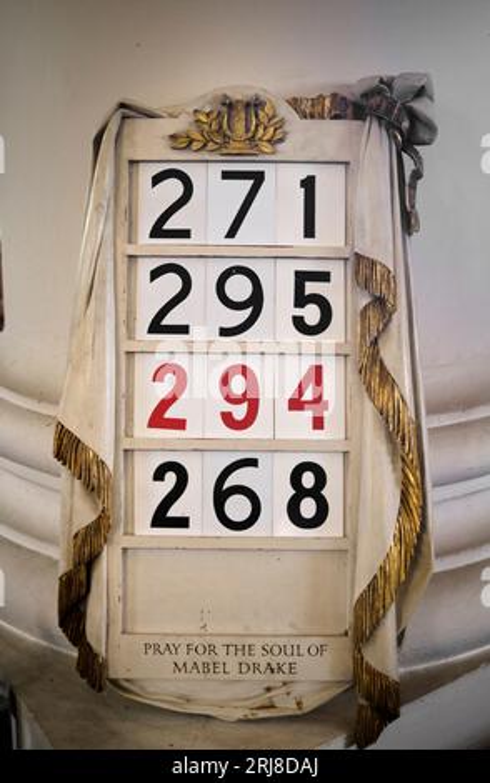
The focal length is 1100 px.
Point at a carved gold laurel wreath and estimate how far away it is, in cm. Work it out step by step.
Location: (234, 129)
Edges: (170, 137), (284, 122)
Apparent size = sqrt((284 - 170)^2 + (137 - 122)^2) = 115 px
Actual size ≈ 15.8 cm
Distance = focal length * actual size / apparent size = 1100 * 15.8 / 115 = 151.1 cm
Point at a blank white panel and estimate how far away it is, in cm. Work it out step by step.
Location: (234, 592)
Edges: (124, 590), (345, 592)
Apparent size = sqrt((345 - 124)^2 + (592 - 590)^2) = 221 px
Actual size ≈ 31.4 cm
Distance = focal length * actual size / apparent size = 1100 * 31.4 / 221 = 156.3 cm
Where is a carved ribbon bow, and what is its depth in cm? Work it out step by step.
Location: (402, 125)
Edges: (392, 77), (417, 230)
Apparent size = sqrt((417 - 392)^2 + (230 - 77)^2) = 155 px
Actual size ≈ 21.2 cm
Distance = focal length * actual size / apparent size = 1100 * 21.2 / 155 = 150.5 cm
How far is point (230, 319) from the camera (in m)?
1.53
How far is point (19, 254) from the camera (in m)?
1.62
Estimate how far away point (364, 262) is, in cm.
149.1
